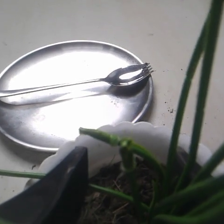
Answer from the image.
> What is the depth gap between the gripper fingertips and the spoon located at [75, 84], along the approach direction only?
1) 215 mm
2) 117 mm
1
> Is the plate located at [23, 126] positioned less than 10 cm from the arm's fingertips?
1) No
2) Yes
1
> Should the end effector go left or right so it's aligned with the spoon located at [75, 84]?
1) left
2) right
1
